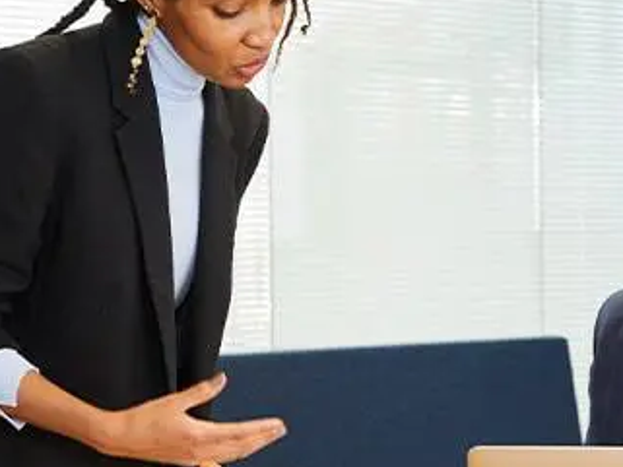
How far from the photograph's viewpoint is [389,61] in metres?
4.79

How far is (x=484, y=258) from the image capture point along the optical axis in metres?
4.97

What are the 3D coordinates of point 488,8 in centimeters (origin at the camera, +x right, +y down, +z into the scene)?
(51, -65, 498)

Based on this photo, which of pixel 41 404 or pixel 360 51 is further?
pixel 360 51

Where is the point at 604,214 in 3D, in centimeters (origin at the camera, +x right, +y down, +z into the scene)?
(89, -6, 521)

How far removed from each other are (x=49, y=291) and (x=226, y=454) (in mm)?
326

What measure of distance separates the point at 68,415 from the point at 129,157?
1.04ft

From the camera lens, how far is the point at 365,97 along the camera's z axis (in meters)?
4.76

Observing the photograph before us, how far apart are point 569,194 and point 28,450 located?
3315 millimetres

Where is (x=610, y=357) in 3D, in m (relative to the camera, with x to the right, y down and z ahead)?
(0.46, 0.19, 2.65)

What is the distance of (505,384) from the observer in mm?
4520

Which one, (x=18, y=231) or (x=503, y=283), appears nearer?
(x=18, y=231)

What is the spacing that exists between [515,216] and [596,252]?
34 cm

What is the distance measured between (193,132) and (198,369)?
11.4 inches

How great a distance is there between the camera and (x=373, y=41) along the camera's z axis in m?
4.77

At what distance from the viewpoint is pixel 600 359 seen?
2682 millimetres

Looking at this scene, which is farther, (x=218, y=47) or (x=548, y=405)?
(x=548, y=405)

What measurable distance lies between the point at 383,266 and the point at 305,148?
0.40m

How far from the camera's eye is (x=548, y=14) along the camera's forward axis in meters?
5.10

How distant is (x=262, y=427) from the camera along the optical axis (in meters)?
1.83

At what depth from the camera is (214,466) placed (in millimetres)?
2226
